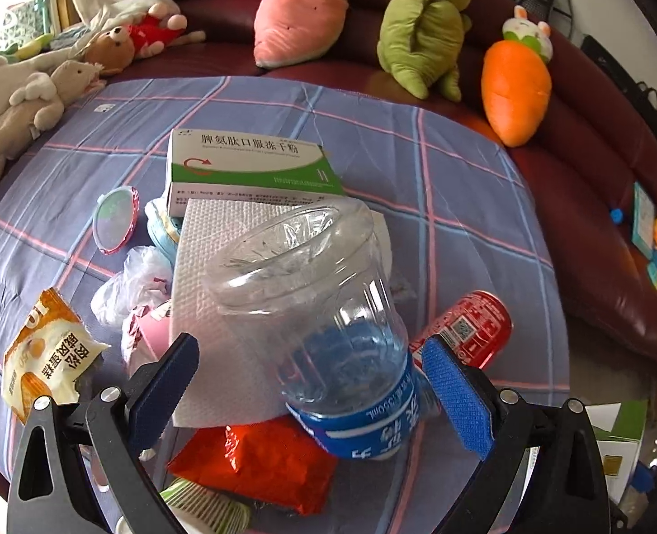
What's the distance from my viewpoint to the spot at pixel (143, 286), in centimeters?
16.0
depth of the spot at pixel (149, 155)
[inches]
10.6
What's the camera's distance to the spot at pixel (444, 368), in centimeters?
9.1
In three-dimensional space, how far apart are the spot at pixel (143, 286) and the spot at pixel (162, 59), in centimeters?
82.4
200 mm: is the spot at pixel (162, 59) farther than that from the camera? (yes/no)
Yes
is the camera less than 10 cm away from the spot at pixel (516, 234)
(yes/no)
No
